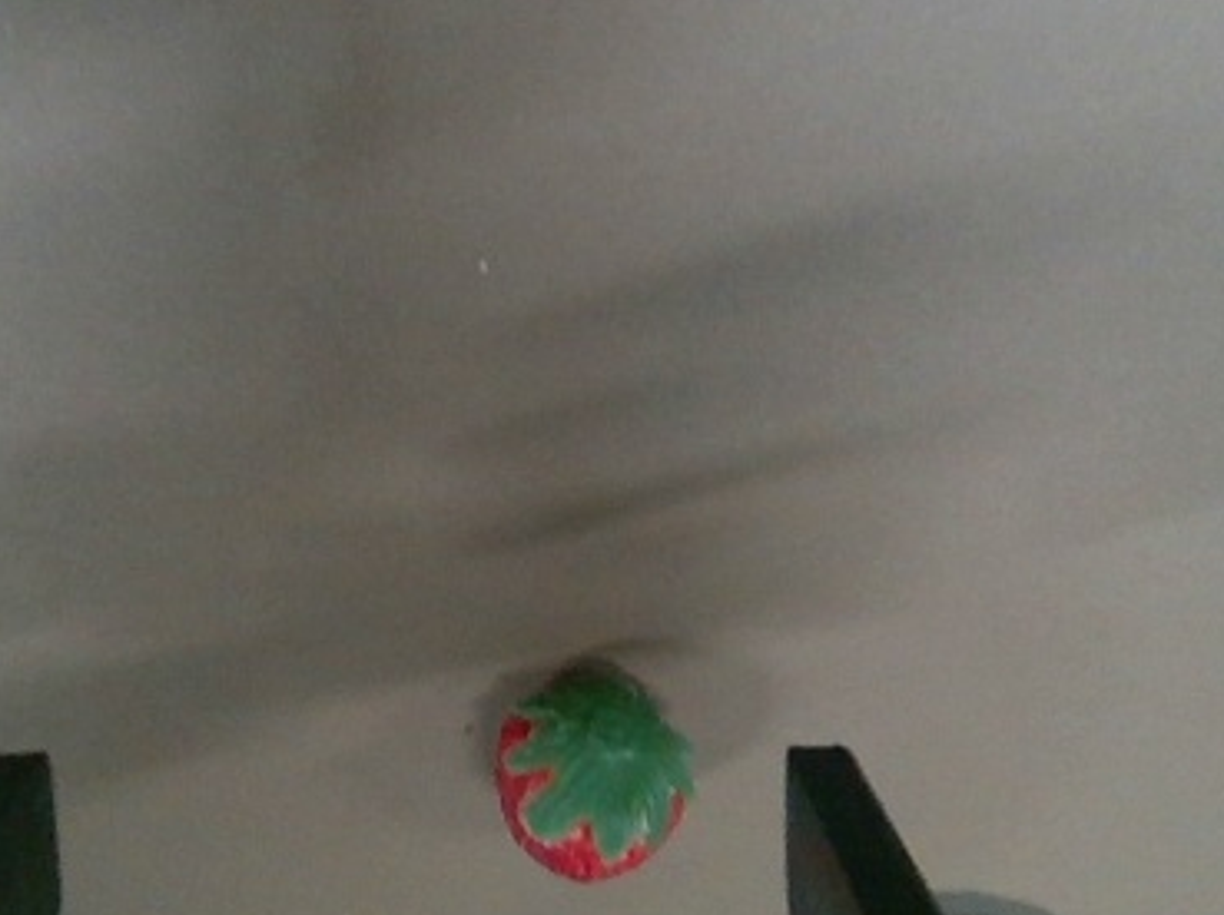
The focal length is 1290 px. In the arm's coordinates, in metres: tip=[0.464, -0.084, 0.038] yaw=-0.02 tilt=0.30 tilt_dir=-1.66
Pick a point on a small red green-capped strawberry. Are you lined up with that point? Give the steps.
Small red green-capped strawberry: at (592, 774)
Spot straight below the gripper: (444, 552)
Error right in the picture ≈ 0.024 m
Error up in the picture ≈ -0.029 m
Picture right, in the arm's axes = (cos(yaw), sin(yaw)) = (cos(-0.02), sin(-0.02)) = (1.000, -0.020)
Picture up, in the arm's axes = (-sin(yaw), cos(yaw)) = (0.020, 1.000)
Move = error right × picture right + error up × picture up = 0.024 × (1.000, -0.020) + (-0.029) × (0.020, 1.000) = (0.023, -0.029) m
New position = tip + move = (0.464, -0.084) + (0.023, -0.029) = (0.487, -0.113) m
Distance to move = √(0.023² + (-0.029)²) = 0.037 m
Lined up (within 0.02 m)? 0.037 ≥ 0.02, so no
